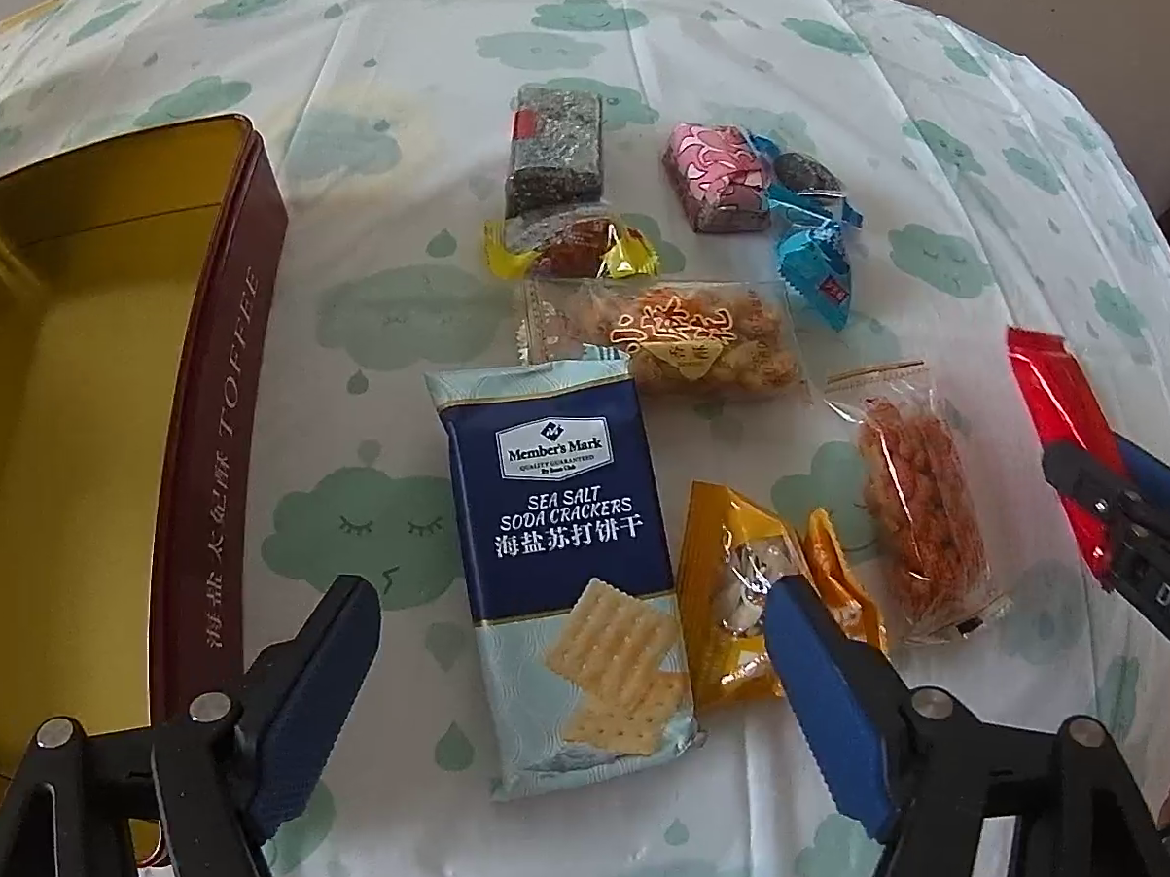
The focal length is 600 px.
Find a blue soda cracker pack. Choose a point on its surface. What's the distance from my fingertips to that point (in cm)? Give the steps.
Where the fingertips would meet: pixel (573, 580), depth ≈ 13.1 cm
Blue soda cracker pack: pixel (565, 555), depth ≈ 15.3 cm
Forward = object depth − fingertip depth = 15.3 − 13.1 = 2.2 cm
Right of the fingertips ≈ -0.2 cm
Down from the fingertips ≈ -0.1 cm
Total distance = √(forward² + right² + down²) = √(2.2² + (-0.2)² + (-0.1)²) = 2.2 cm
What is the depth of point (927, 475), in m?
0.18
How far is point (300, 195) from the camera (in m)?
0.22
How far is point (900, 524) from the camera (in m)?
0.17
